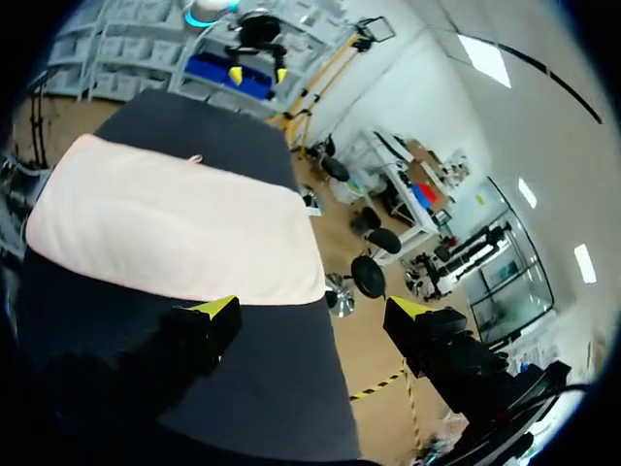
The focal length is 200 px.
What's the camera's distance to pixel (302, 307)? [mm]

408 mm.

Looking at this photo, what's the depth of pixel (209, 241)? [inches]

14.3 in.

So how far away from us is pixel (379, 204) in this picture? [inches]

116.5 in.

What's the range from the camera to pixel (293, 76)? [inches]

69.0 in.

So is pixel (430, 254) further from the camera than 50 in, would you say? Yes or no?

Yes.

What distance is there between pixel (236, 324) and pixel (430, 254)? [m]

2.852 m.

